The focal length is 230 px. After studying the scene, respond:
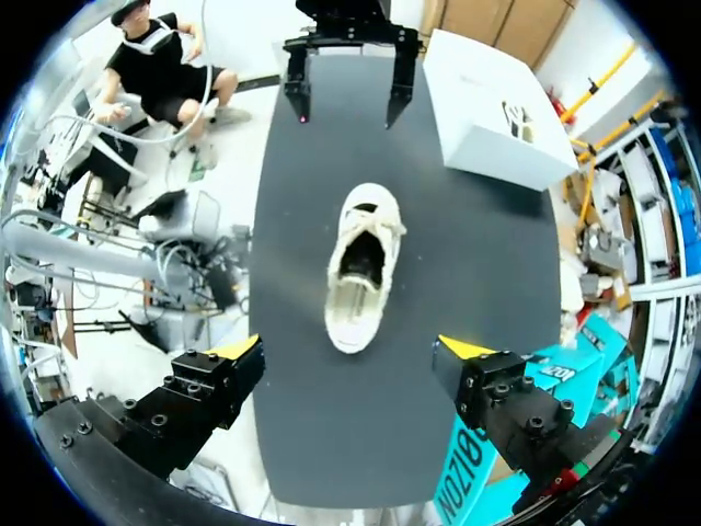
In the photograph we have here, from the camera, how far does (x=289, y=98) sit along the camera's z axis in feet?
0.621

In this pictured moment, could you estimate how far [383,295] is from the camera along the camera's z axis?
0.964ft

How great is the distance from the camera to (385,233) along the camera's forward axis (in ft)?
1.010

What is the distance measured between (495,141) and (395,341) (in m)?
0.381

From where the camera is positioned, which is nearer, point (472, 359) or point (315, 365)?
point (472, 359)

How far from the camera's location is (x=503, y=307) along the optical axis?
375mm

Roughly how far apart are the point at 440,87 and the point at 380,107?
0.490ft

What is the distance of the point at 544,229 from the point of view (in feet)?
1.313

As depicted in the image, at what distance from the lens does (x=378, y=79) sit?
0.451 meters

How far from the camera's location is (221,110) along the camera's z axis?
1126mm

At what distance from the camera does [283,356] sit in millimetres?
360

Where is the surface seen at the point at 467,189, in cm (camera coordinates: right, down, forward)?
(23.2, -14.2, 40.8)

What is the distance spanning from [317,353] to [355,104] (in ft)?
1.681

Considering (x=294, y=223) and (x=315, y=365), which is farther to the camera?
(x=294, y=223)

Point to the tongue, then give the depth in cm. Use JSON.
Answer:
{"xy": [364, 282], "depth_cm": 30.2}

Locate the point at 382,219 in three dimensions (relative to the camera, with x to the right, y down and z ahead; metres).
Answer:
(0.043, -0.055, 0.311)

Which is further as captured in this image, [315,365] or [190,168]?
[190,168]

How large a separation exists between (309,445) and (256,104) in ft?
5.988
